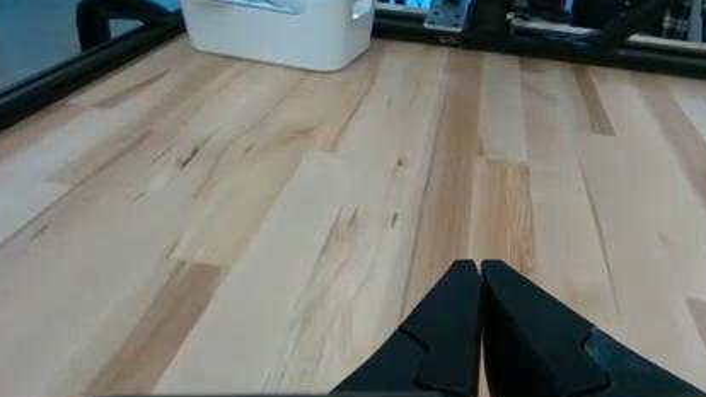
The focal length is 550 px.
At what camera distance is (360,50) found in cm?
64.0

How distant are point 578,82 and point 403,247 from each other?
1.286 feet

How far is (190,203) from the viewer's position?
38.0 centimetres

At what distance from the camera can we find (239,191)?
39.6 cm

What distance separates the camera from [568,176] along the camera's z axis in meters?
0.425

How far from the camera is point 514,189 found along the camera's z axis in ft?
1.329

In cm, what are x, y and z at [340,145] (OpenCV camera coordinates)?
(-0.9, -4.3, 45.8)

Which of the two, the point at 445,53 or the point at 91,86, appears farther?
the point at 445,53

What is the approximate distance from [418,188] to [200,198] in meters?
0.151

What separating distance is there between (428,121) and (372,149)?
7.9 centimetres

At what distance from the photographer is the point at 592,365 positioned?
6.2 cm

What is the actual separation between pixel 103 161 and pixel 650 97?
1.784 ft

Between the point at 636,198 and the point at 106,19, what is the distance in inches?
23.31

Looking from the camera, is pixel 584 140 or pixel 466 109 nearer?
pixel 584 140

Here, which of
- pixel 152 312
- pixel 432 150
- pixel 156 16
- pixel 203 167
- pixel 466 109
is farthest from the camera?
pixel 156 16

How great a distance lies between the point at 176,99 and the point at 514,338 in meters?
0.492

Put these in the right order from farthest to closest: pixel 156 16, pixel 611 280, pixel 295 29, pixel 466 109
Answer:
pixel 156 16 → pixel 295 29 → pixel 466 109 → pixel 611 280

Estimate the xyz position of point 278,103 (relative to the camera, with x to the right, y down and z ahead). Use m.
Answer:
(-0.067, -0.089, 0.524)

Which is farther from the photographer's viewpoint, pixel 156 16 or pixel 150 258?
pixel 156 16

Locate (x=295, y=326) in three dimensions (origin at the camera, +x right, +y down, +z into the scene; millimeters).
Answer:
(-28, 65, 290)

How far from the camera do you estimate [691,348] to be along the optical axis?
0.273 m

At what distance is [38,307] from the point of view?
0.981ft

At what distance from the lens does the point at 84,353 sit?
27.4cm
